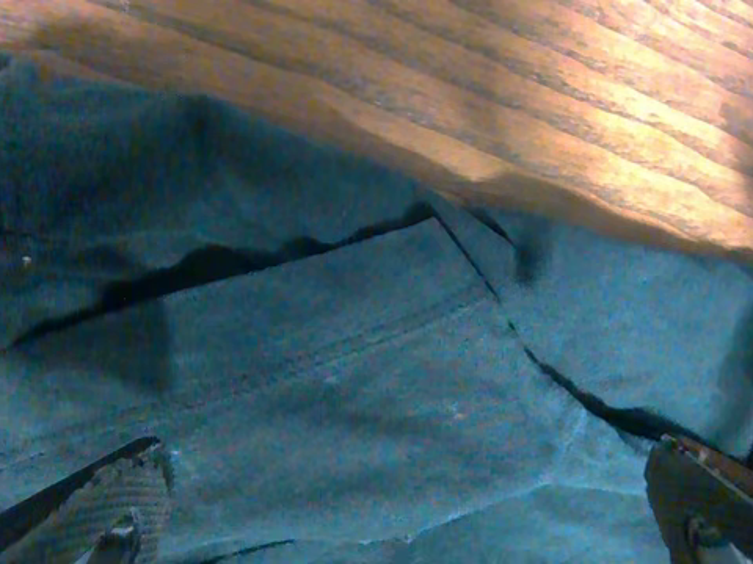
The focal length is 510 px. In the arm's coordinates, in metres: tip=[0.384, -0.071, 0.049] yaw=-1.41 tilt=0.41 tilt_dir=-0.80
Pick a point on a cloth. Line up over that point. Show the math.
Cloth: pixel (405, 365)
Spot straight below the gripper: (358, 381)
Gap right in the image ≈ 0.014 m
Gap up in the image ≈ 0.003 m
Image right, in the arm's axes = (cos(yaw), sin(yaw)) = (cos(-1.41), sin(-1.41)) = (0.160, -0.987)
Image up, in the arm's axes = (-sin(yaw), cos(yaw)) = (0.987, 0.160)
Move = gap right × image right + gap up × image up = 0.014 × (0.160, -0.987) + 0.003 × (0.987, 0.160) = (0.005, -0.013) m
Target = tip + move = (0.384, -0.071) + (0.005, -0.013) = (0.389, -0.084) m
Distance to move = √(0.005² + (-0.013)²) = 0.014 m
Already lined up (within 0.02 m)? 0.014 < 0.02, so yes
